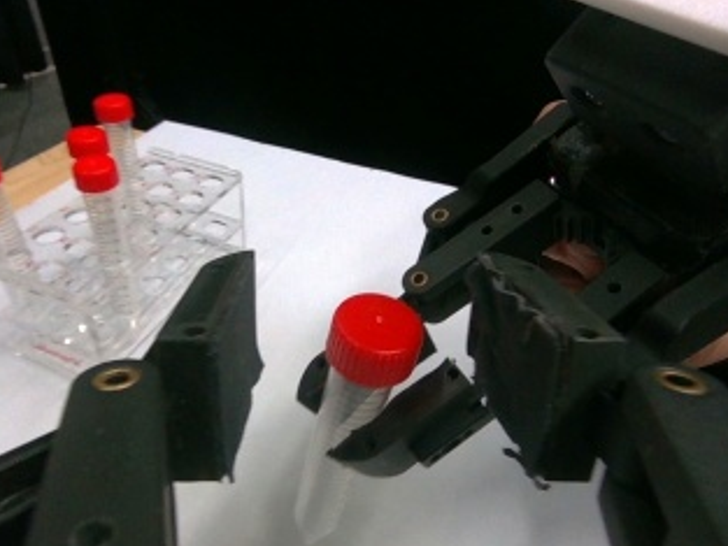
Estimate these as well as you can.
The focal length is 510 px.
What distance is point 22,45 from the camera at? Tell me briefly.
Seen from the camera, point 22,45 lies at a depth of 208.2 centimetres.

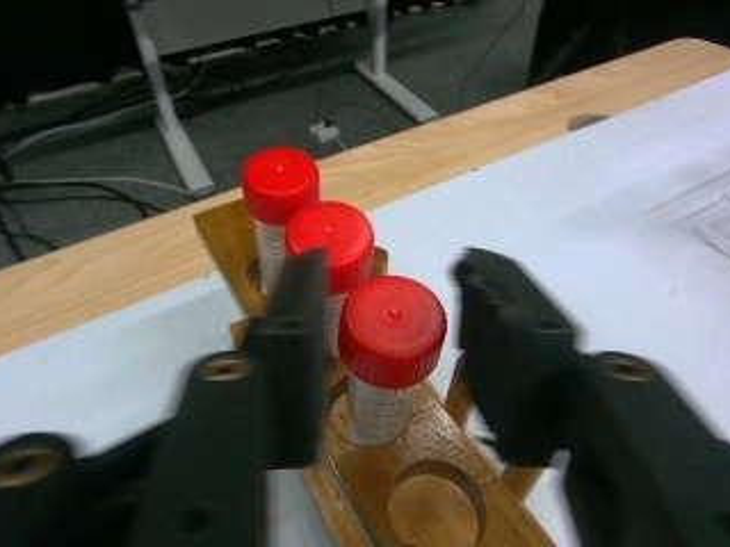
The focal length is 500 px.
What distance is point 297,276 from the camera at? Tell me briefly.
Seen from the camera, point 297,276 lies at a depth of 8.7 centimetres.

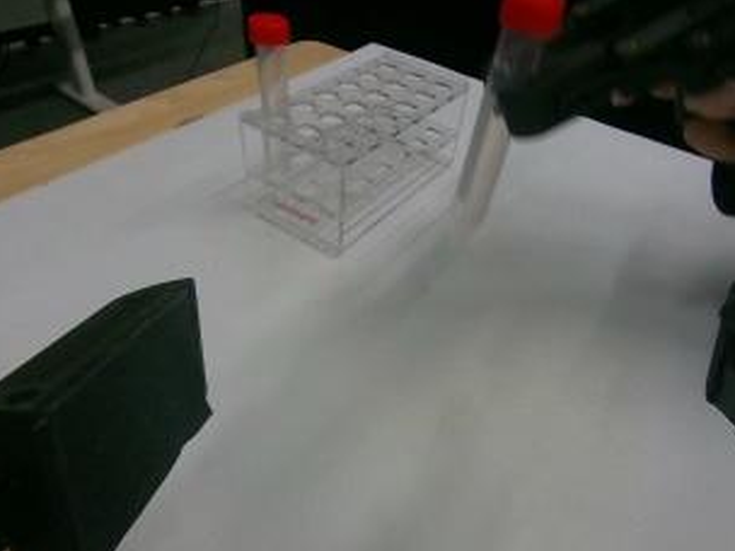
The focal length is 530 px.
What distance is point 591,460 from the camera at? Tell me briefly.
Seen from the camera, point 591,460 lies at a depth of 24.8 centimetres.

